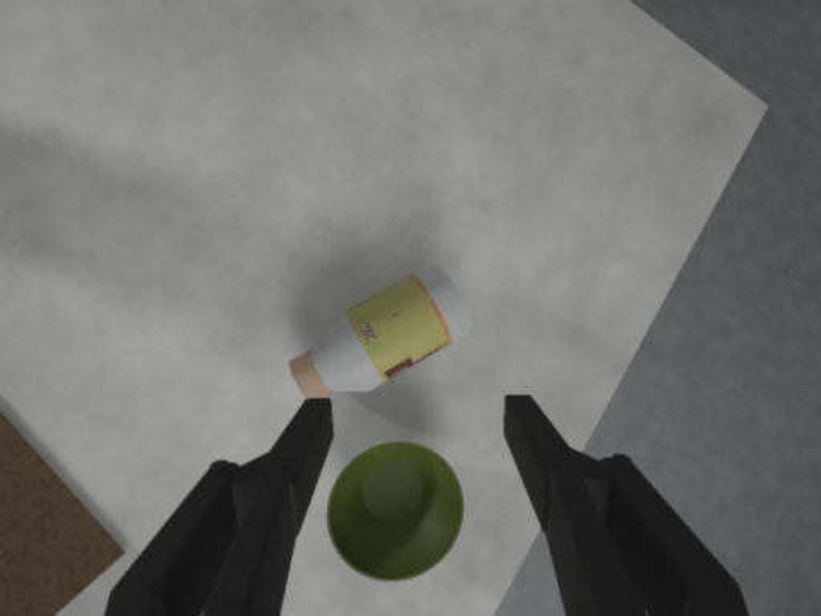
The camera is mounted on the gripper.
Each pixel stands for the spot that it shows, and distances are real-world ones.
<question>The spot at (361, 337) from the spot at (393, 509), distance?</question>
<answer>13 centimetres</answer>
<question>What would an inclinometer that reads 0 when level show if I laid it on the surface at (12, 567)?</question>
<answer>43°</answer>
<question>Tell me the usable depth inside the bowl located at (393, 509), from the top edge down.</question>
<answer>3 centimetres</answer>
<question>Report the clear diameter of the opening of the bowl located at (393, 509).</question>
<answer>8 centimetres</answer>
